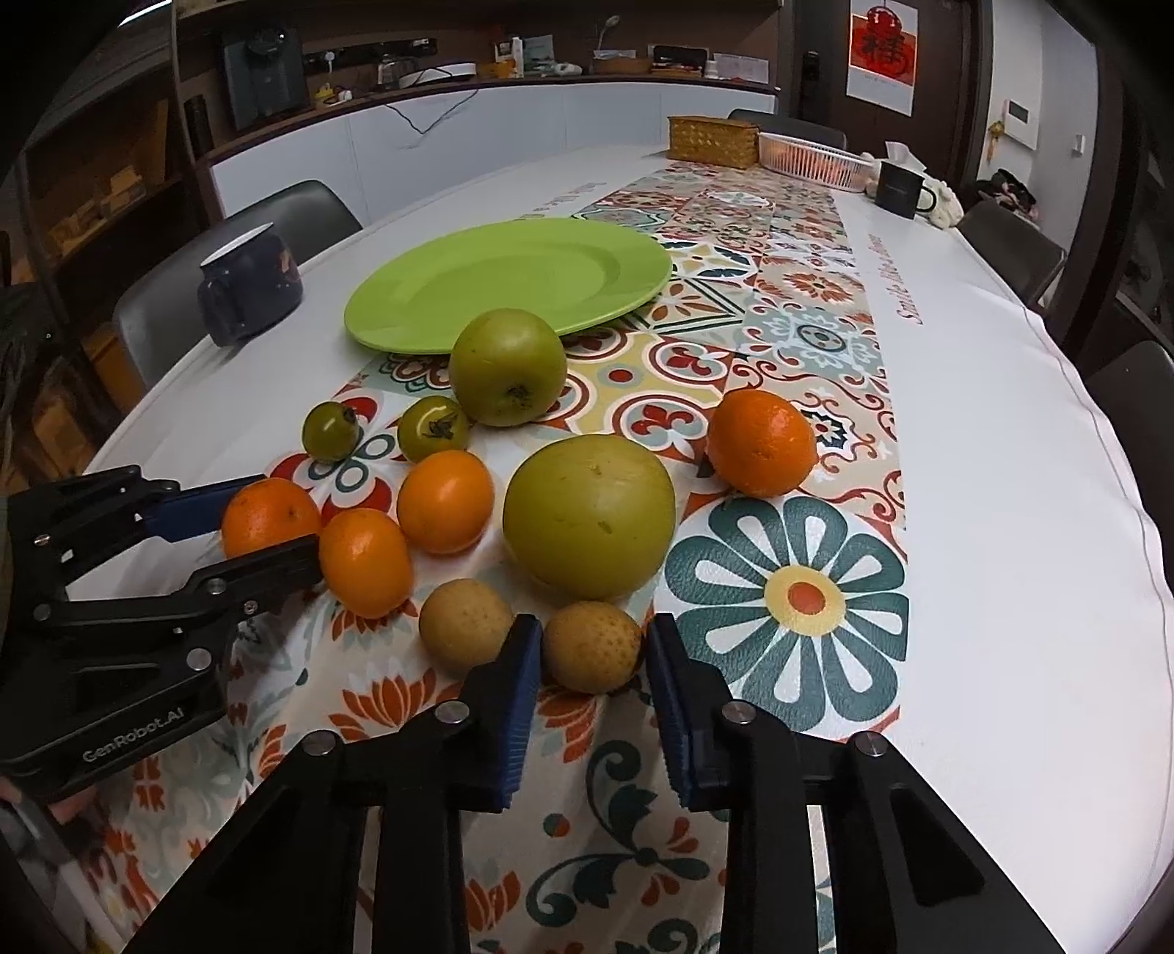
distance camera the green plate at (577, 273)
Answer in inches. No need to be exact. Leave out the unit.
11
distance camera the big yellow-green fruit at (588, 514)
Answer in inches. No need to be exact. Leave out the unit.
4
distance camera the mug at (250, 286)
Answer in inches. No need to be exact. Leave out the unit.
10
